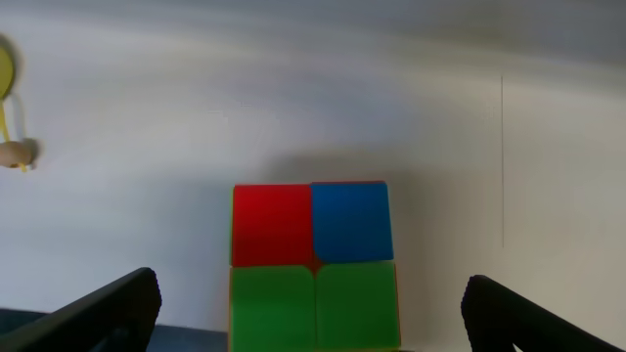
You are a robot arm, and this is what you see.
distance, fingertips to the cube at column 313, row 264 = 0.4 centimeters
